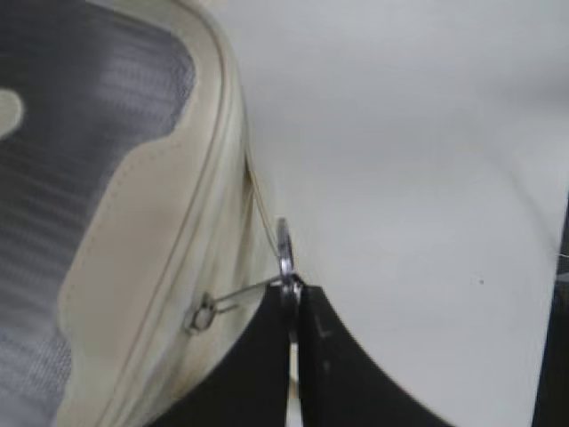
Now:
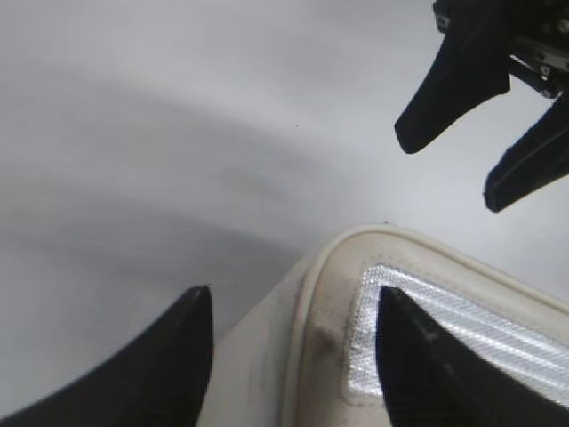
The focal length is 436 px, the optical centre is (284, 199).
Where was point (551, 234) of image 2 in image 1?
[478, 34]
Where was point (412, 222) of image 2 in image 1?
[289, 38]
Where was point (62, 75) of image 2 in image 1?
out of view
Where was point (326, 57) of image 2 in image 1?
out of view
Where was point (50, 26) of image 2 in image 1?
out of view
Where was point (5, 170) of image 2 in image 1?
out of view
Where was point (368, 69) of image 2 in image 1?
out of view
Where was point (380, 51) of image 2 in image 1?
out of view
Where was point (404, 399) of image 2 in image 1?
on the gripper
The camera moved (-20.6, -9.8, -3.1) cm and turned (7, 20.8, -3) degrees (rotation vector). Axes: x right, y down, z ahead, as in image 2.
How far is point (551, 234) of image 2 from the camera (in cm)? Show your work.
In image 1: (478, 34)
Lens distortion: small
Without the rotation = (478, 34) rotated by (-7, -20.8, 3) degrees = (311, 109)
Parallax in x = 311 − 551 = -240 px
Pixels from centre = 311 − 284 = 27 px
Depth = (focal length × move right − pixels from centre × move ahead) ÷ parallax = (436 × (-20.6) − 27 × (-3.1)) ÷ (-240) = (-8981.6 − (-83.7)) ÷ (-240) = -8897.9 ÷ (-240) = 37.1 cm
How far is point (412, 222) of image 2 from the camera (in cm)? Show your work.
In image 1: (289, 38)
Lens distortion: small
Without the rotation = (289, 38) rotated by (-7, -20.8, 3) degrees = (134, 85)
Parallax in x = 134 − 412 = -278 px
Pixels from centre = 134 − 284 = -150 px
Depth = (focal length × move right − pixels from centre × move ahead) ÷ parallax = (436 × (-20.6) − (-150) × (-3.1)) ÷ (-278) = (-8981.6 − 465) ÷ (-278) = -9446.6 ÷ (-278) = 34.0 cm
